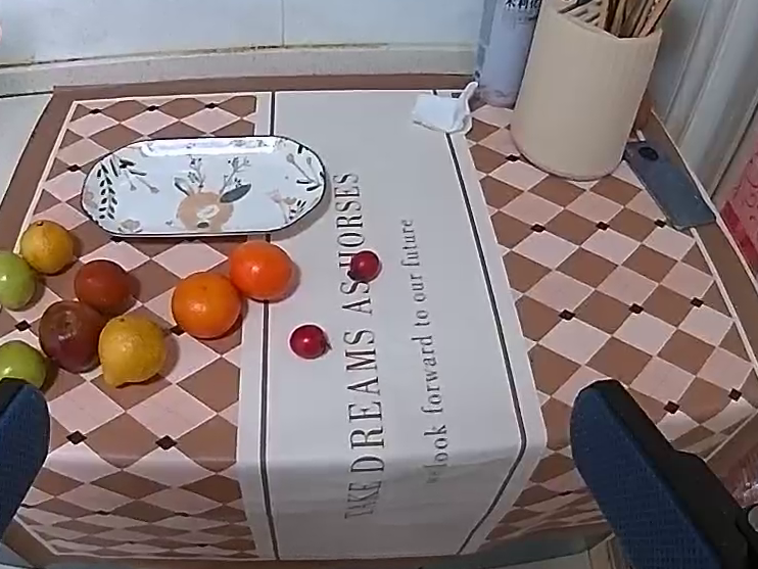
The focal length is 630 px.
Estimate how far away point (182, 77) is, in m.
0.877
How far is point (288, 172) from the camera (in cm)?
72.9
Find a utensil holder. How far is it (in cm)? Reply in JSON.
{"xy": [587, 79], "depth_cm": 63.6}
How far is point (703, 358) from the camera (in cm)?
54.0
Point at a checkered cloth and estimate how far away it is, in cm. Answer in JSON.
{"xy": [616, 291], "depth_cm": 60.8}
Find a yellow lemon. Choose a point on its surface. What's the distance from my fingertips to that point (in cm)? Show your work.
Where the fingertips would meet: at (313, 378), depth ~ 12.9 cm
Yellow lemon: at (128, 346), depth ~ 51.4 cm
Ahead = object depth - fingertip depth = 51.4 - 12.9 = 38.5 cm
Right of the fingertips ~ -15.4 cm
Down from the fingertips ~ 8.5 cm
Straight-line distance = sqrt(ahead**2 + right**2 + down**2) = sqrt(38.5**2 + (-15.4)**2 + 8.5**2) = 42.3 cm
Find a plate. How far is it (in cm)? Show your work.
Position in the image: (179, 185)
Opposite edges: (81, 191), (325, 183)
Span in the image = sqrt((325 - 81)**2 + (191 - 183)**2) = 244 px
Real span ~ 27.9 cm
Distance = focal length * real span / span in the image = 630 * 27.9 / 244 = 72.0 cm
